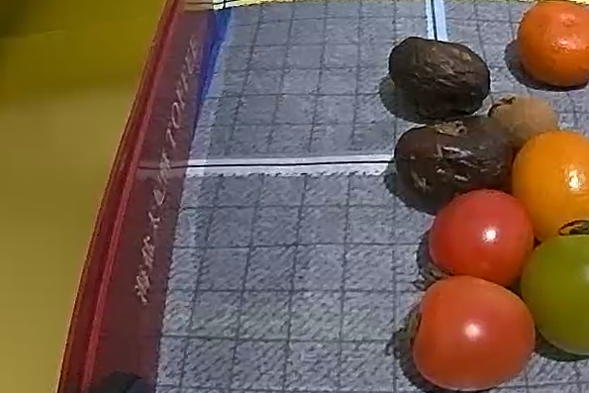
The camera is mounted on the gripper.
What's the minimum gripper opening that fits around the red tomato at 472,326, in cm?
~3.2 centimetres.
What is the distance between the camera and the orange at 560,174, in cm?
~18.1 centimetres.
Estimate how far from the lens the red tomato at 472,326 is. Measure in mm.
~153 millimetres.
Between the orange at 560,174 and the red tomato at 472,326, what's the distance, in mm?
~59 millimetres.
